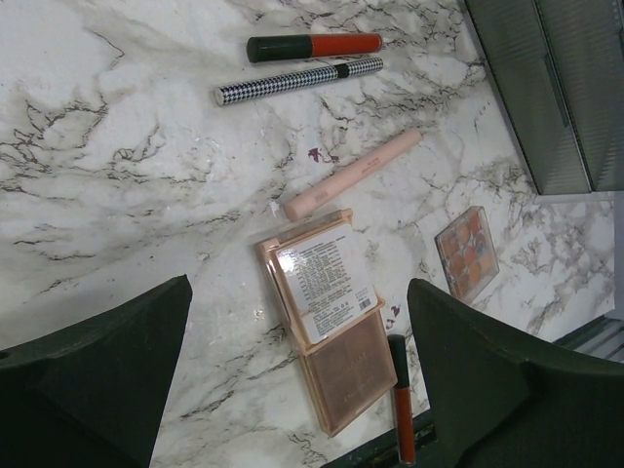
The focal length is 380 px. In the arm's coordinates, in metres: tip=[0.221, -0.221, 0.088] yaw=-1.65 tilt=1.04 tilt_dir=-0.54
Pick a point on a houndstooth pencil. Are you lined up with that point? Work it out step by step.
Houndstooth pencil: at (241, 92)
Spot straight below the gripper: (218, 274)
Gap right in the picture ≈ 0.007 m
Gap up in the picture ≈ 0.099 m
Picture right, in the arm's axes = (cos(yaw), sin(yaw)) = (cos(-1.65), sin(-1.65)) = (-0.079, -0.997)
Picture up, in the arm's axes = (-sin(yaw), cos(yaw)) = (0.997, -0.079)
Move = gap right × picture right + gap up × picture up = 0.007 × (-0.079, -0.997) + 0.099 × (0.997, -0.079) = (0.098, -0.015) m
New position = tip + move = (0.221, -0.221) + (0.098, -0.015) = (0.319, -0.236) m
Length of the move = √(0.098² + (-0.015)²) = 0.099 m
Lined up (within 0.02 m)? 0.099 ≥ 0.02, so no
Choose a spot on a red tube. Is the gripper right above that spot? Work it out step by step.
Red tube: at (326, 44)
Spot straight below the gripper: (218, 274)
Gap right in the picture ≈ 0.061 m
Gap up in the picture ≈ 0.140 m
Picture right, in the arm's axes = (cos(yaw), sin(yaw)) = (cos(-1.65), sin(-1.65)) = (-0.079, -0.997)
Picture up, in the arm's axes = (-sin(yaw), cos(yaw)) = (0.997, -0.079)
Move = gap right × picture right + gap up × picture up = 0.061 × (-0.079, -0.997) + 0.140 × (0.997, -0.079) = (0.135, -0.072) m
New position = tip + move = (0.221, -0.221) + (0.135, -0.072) = (0.356, -0.293) m
Length of the move = √(0.135² + (-0.072)²) = 0.153 m
Lined up (within 0.02 m)? 0.153 ≥ 0.02, so no
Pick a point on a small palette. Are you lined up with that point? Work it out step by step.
Small palette: at (464, 244)
Spot straight below the gripper: (218, 274)
Gap right in the picture ≈ 0.224 m
Gap up in the picture ≈ 0.017 m
Picture right, in the arm's axes = (cos(yaw), sin(yaw)) = (cos(-1.65), sin(-1.65)) = (-0.079, -0.997)
Picture up, in the arm's axes = (-sin(yaw), cos(yaw)) = (0.997, -0.079)
Move = gap right × picture right + gap up × picture up = 0.224 × (-0.079, -0.997) + 0.017 × (0.997, -0.079) = (-0.001, -0.225) m
New position = tip + move = (0.221, -0.221) + (-0.001, -0.225) = (0.220, -0.446) m
Length of the move = √((-0.001)² + (-0.225)²) = 0.225 m
Lined up (within 0.02 m)? 0.225 ≥ 0.02, so no
